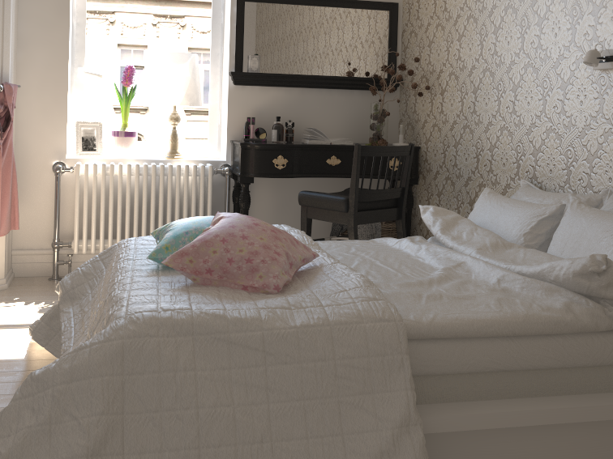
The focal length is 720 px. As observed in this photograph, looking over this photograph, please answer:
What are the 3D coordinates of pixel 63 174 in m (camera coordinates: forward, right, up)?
(4.14, -1.43, 0.32)

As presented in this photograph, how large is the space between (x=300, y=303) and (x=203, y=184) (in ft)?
8.14

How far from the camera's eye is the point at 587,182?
2.85 m

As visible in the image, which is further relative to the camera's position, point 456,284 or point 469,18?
point 469,18

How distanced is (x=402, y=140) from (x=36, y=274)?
2305mm

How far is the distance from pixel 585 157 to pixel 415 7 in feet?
6.16

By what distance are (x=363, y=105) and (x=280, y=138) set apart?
0.66 m

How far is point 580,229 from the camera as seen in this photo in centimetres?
239

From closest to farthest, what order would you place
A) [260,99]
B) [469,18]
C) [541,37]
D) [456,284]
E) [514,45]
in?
[456,284]
[541,37]
[514,45]
[469,18]
[260,99]

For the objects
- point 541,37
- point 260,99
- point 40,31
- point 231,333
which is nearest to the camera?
point 231,333

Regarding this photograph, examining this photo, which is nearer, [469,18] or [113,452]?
[113,452]

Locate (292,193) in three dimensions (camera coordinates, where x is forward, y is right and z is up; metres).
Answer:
(4.52, -0.09, 0.23)

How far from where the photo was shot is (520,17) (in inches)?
127

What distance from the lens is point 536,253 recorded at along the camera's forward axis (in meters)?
2.41

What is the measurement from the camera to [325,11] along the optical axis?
14.4 ft

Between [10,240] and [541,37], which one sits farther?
[10,240]

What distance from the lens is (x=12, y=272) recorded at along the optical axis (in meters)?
4.15

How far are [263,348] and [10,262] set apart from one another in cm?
285

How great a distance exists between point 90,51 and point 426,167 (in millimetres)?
2181

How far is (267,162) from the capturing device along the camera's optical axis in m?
4.02

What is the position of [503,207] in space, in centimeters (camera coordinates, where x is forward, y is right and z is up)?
(287, 77, 9)

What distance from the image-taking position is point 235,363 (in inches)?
67.2

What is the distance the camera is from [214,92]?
453 centimetres
